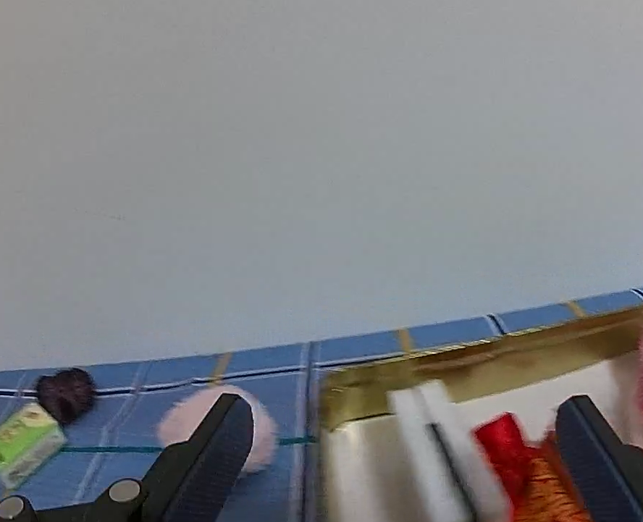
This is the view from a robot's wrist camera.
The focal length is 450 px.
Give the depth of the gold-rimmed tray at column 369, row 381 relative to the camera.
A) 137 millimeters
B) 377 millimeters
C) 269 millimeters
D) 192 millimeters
C
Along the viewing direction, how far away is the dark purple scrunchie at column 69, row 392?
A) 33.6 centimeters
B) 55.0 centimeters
A
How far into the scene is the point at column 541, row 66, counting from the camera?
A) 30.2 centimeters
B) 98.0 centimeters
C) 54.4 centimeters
A
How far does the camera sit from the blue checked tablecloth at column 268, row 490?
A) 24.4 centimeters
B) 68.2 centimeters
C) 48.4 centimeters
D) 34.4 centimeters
A
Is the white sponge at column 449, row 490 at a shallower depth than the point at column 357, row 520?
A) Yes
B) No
A
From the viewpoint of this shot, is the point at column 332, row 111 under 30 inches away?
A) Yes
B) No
A
